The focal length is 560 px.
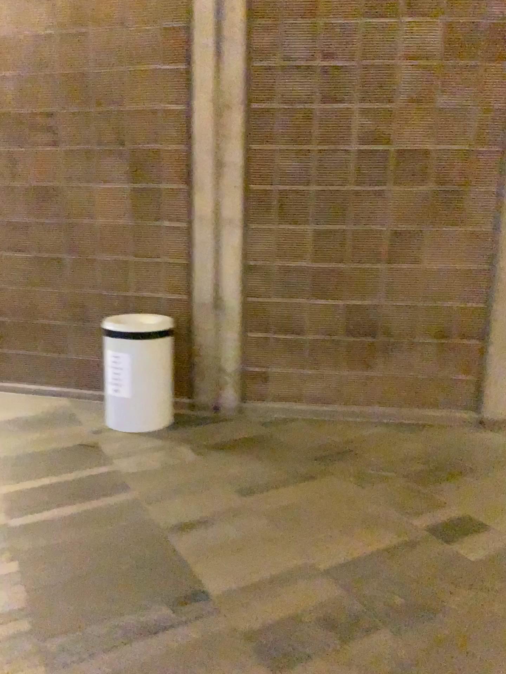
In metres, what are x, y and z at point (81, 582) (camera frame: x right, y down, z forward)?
(-0.64, 0.96, 2.13)

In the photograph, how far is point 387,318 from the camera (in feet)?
12.8

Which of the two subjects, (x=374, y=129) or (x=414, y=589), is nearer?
(x=414, y=589)

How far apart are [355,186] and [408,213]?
1.29 ft

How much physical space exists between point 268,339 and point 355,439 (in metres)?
0.92

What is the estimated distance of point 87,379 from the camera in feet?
14.0

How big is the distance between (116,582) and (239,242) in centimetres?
237

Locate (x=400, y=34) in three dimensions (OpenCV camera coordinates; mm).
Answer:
(934, -1858, 3533)

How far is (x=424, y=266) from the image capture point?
12.5 ft

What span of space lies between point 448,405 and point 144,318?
86.6 inches

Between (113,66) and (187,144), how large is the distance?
73cm

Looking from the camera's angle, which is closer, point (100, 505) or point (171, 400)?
point (100, 505)

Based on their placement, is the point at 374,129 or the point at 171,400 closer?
the point at 374,129

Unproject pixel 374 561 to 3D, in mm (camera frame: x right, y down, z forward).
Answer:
(499, 945, 2295)

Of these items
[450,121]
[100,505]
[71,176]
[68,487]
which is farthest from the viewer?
[71,176]

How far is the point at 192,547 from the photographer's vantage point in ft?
7.73

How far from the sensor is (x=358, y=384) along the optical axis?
13.1 ft

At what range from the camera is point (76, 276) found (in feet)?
13.4

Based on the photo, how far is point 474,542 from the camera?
2.44m

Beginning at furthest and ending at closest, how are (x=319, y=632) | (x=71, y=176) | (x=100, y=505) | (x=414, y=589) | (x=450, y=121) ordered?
(x=71, y=176)
(x=450, y=121)
(x=100, y=505)
(x=414, y=589)
(x=319, y=632)

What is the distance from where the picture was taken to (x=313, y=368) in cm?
400

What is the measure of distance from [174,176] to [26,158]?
111cm

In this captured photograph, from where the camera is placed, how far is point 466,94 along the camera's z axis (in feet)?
11.8
